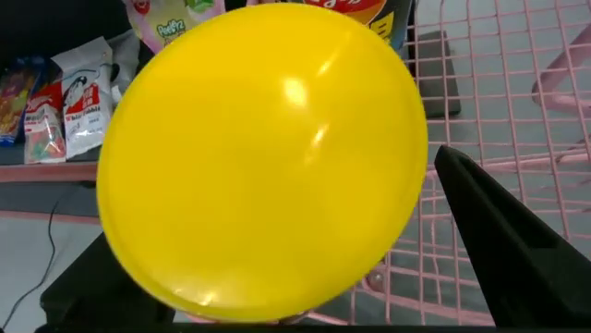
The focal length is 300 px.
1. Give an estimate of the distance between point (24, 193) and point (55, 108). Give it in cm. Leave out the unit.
96.1
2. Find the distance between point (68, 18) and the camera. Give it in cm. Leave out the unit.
63.9
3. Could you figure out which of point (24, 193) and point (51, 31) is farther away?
point (24, 193)
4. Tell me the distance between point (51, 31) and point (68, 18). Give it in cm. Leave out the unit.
8.4
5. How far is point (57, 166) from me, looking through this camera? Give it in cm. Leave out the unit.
62.7
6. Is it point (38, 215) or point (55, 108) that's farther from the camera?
point (38, 215)
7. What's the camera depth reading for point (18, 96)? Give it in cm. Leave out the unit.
71.0
